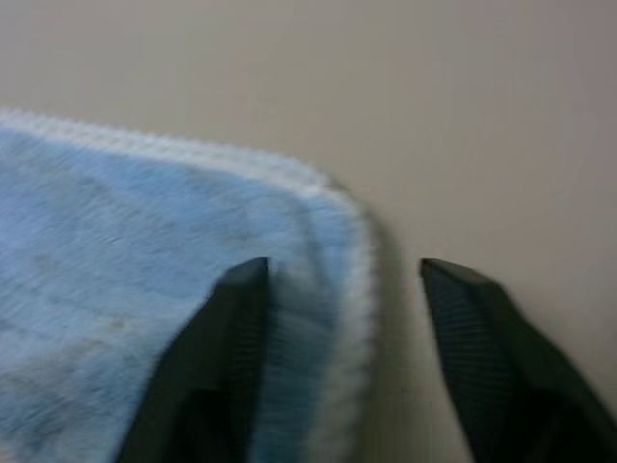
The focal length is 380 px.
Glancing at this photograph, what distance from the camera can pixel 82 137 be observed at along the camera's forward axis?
13.7 cm

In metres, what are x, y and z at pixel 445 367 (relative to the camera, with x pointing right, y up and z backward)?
(0.031, -0.030, -0.082)

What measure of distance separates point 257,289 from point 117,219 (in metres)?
0.064

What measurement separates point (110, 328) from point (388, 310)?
7.5 centimetres

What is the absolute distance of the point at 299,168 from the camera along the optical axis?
0.390 ft

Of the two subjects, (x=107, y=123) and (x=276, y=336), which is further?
(x=107, y=123)

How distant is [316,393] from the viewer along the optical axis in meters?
0.089

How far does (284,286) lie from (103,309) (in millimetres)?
52

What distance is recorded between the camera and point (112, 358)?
0.096 m

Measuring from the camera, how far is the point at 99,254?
0.383ft

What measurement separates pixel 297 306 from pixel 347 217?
29mm

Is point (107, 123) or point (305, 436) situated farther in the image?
point (107, 123)

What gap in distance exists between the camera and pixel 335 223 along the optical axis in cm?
11.0

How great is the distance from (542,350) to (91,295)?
113mm

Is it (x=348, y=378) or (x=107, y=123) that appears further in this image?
(x=107, y=123)

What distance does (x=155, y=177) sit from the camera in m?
0.123

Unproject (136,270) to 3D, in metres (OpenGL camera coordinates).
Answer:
(-0.050, -0.012, -0.113)

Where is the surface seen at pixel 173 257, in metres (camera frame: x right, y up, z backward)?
(-0.039, -0.008, -0.114)

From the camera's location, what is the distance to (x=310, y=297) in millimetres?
102

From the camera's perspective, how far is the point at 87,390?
0.300 ft
